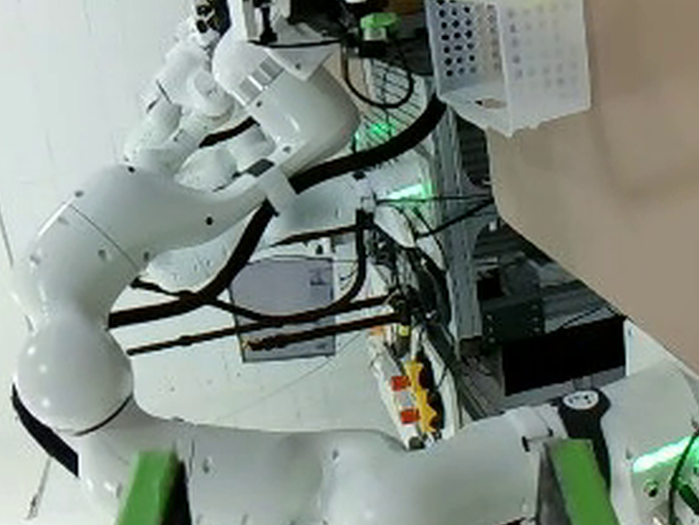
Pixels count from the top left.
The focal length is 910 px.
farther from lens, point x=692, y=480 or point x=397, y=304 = point x=397, y=304
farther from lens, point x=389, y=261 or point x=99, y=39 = point x=99, y=39
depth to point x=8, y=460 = 4.33 m
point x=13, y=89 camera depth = 3.96 m
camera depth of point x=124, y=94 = 4.11 m
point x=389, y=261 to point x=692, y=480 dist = 1.41 m
